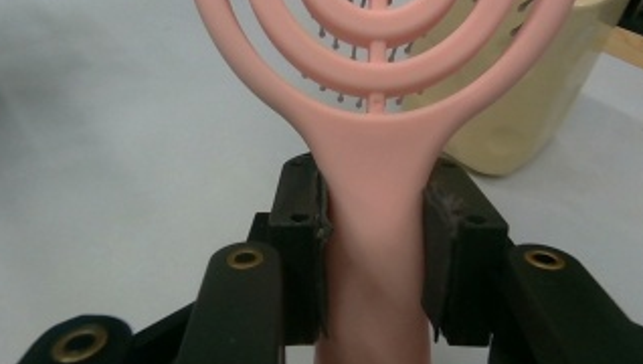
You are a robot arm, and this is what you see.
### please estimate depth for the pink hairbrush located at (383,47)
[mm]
70 millimeters

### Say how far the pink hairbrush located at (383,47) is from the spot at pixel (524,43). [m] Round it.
0.02 meters

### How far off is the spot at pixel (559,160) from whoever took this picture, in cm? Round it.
27 centimeters

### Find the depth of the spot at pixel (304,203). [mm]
69 millimeters

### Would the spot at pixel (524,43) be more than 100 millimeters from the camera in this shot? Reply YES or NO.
NO

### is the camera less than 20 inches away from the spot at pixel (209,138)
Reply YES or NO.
YES

